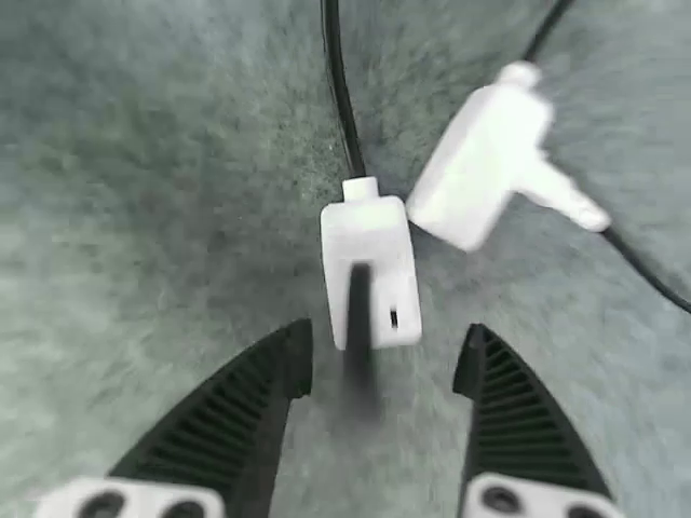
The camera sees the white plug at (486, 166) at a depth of 5.5 in.
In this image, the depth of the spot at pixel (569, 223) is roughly 6.9 in.
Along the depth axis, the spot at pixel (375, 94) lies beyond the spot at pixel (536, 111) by 1.0 in.
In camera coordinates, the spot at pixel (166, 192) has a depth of 6.7 in.
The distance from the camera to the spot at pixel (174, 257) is 7.0 in.
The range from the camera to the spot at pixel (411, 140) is 6.6 in.
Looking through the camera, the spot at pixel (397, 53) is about 6.3 in away.
